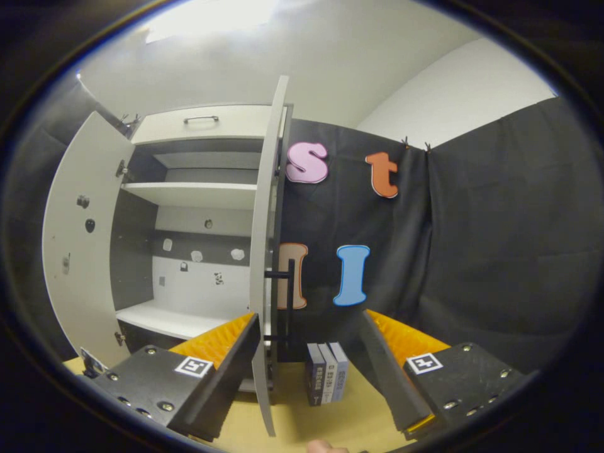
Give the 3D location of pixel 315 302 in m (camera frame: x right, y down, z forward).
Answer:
(0.057, 0.368, 0.802)

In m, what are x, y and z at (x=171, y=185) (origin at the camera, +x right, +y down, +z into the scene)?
(-0.351, -0.125, 0.449)

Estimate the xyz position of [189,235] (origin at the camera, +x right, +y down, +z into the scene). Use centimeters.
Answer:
(-42.8, 3.7, 68.0)

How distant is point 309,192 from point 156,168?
64.6 cm

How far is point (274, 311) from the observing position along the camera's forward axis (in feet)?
1.398

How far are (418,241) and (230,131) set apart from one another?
0.916m

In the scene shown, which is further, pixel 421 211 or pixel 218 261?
pixel 421 211

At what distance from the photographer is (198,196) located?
54.4cm

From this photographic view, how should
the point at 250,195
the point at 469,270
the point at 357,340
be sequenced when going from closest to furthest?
the point at 250,195 < the point at 469,270 < the point at 357,340

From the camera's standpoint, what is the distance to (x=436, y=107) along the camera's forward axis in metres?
0.952

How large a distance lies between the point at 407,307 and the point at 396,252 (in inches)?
13.22

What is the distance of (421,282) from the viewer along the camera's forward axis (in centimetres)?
82.2

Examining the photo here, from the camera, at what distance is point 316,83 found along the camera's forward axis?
1.473m

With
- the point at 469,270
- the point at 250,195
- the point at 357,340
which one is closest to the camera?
the point at 250,195

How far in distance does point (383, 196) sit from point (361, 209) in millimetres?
138

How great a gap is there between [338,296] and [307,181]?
1.893 feet

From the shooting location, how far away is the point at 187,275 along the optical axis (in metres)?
0.656

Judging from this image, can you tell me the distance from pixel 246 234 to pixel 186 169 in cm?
40.7

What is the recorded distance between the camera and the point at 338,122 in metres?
2.097

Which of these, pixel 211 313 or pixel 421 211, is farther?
pixel 421 211

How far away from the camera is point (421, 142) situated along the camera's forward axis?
1.105 metres

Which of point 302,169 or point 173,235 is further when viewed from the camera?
point 302,169

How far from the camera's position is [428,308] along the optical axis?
29.51 inches
